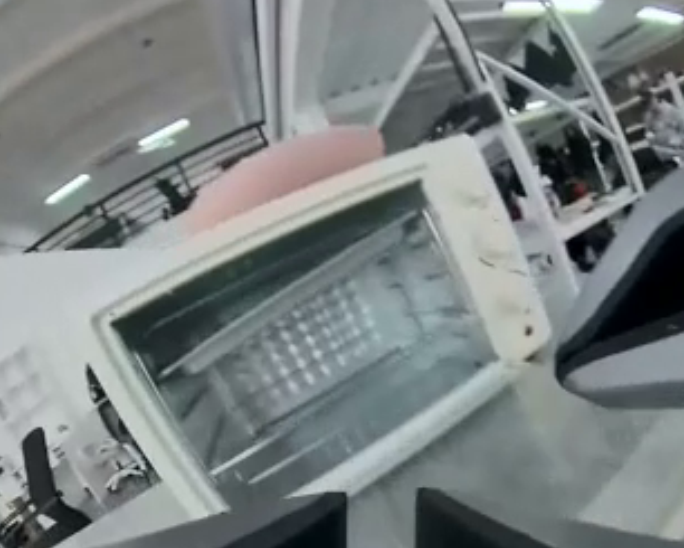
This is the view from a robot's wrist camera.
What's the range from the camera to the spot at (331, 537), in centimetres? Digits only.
8.5
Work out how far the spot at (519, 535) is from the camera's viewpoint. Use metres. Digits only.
0.057
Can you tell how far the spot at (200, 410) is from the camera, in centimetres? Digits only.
33.8
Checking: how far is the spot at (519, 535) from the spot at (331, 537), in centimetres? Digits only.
5.7
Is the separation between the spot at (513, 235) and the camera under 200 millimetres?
No.
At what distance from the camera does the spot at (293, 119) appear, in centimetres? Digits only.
318.0
